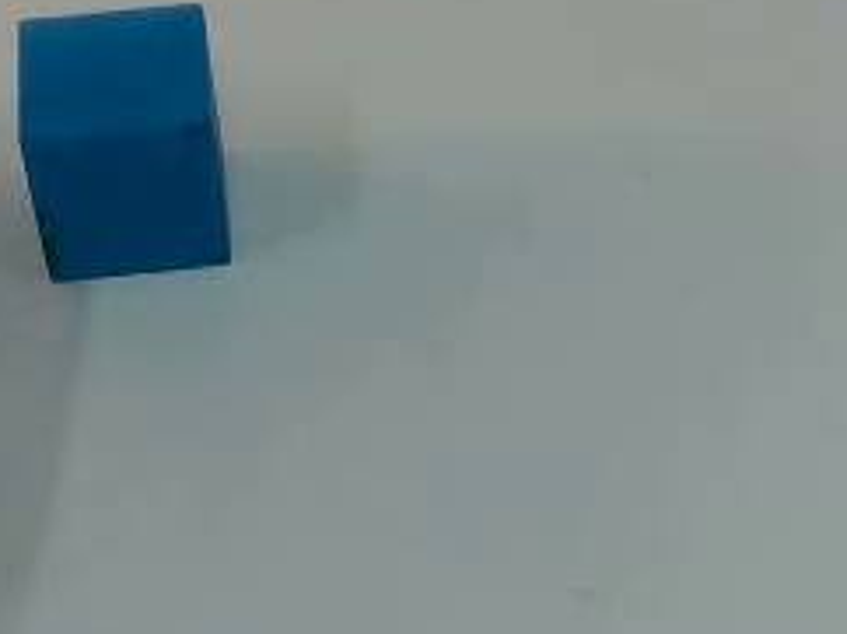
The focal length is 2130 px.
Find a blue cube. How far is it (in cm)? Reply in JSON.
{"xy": [120, 96], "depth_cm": 54.2}
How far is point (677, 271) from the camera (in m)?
0.565
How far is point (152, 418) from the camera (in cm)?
53.8
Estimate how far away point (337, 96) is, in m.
0.619
